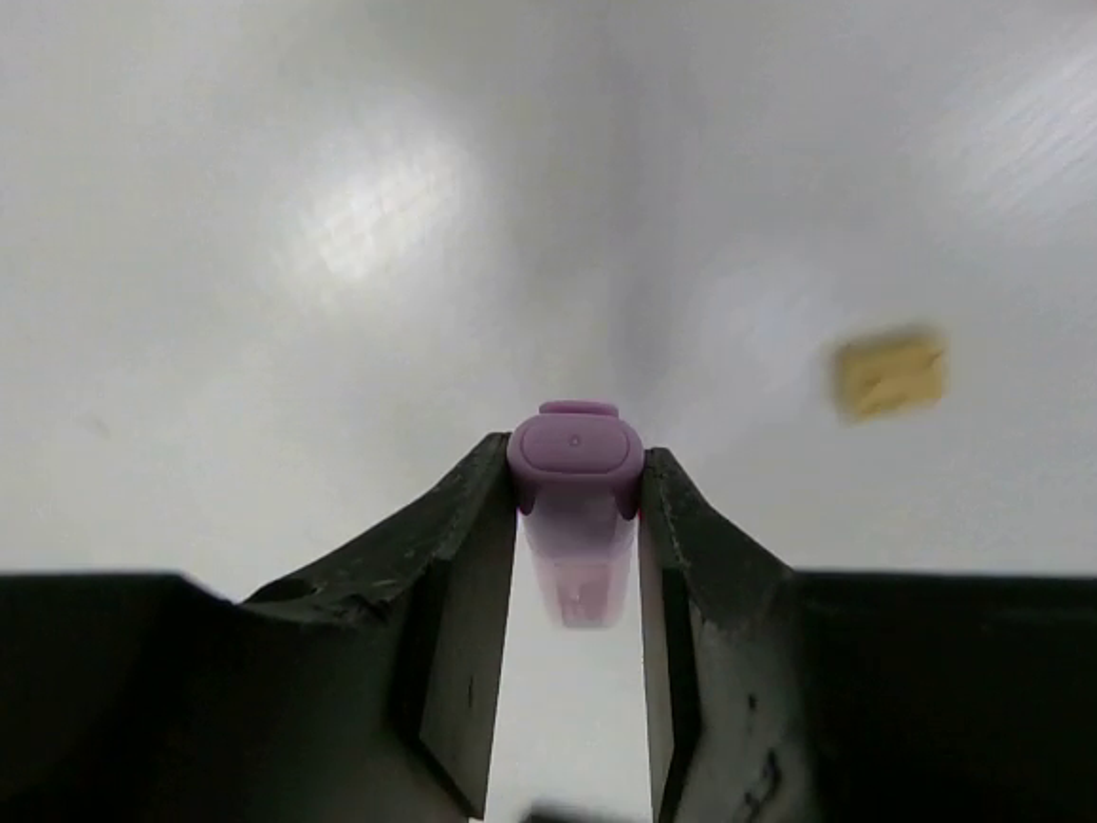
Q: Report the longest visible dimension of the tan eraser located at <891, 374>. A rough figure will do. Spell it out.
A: Thirty-nine millimetres.
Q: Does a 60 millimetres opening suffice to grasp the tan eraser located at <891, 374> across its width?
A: Yep.
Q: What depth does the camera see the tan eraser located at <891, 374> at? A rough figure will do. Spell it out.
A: Two hundred forty-seven millimetres.
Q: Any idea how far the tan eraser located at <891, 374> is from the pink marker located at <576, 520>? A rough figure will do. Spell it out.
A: One hundred fifty-one millimetres.
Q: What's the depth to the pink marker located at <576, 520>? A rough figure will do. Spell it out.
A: One hundred thirty-eight millimetres.
